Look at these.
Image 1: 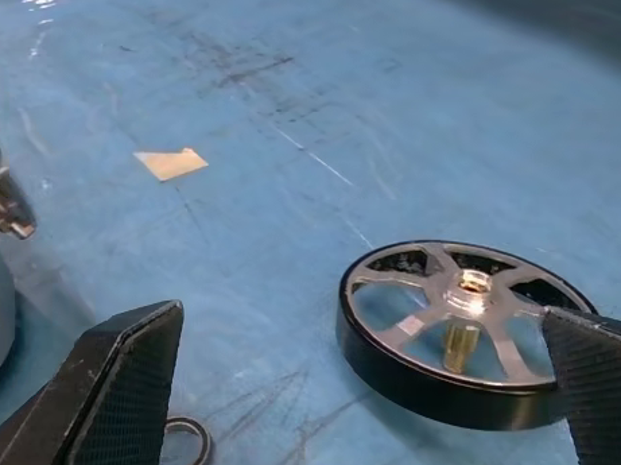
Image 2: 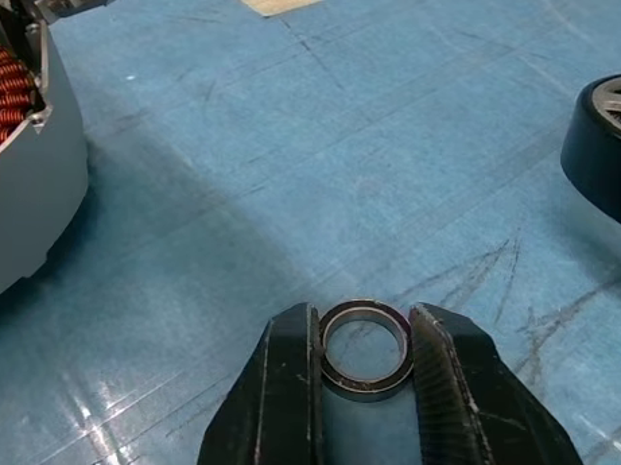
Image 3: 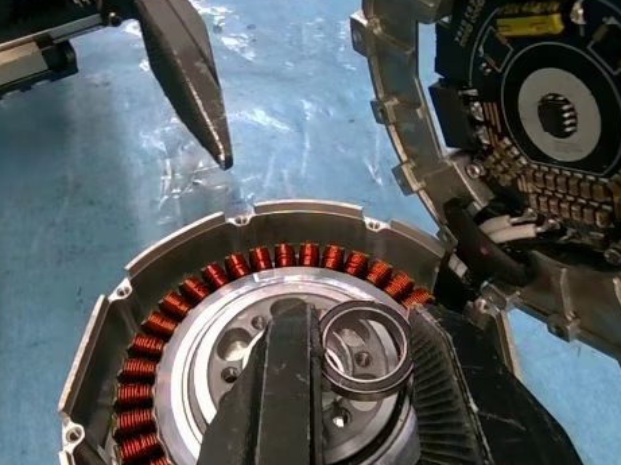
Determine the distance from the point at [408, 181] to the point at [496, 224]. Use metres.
0.025

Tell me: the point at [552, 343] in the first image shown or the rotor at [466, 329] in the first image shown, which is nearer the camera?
point at [552, 343] in the first image shown

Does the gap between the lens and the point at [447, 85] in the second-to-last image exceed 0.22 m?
no

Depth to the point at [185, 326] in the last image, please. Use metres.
0.118

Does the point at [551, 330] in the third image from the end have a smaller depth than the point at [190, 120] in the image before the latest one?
yes

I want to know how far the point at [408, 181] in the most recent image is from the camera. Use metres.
0.124

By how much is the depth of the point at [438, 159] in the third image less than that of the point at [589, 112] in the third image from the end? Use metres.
0.208

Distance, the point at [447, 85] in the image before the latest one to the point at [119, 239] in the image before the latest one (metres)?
0.105

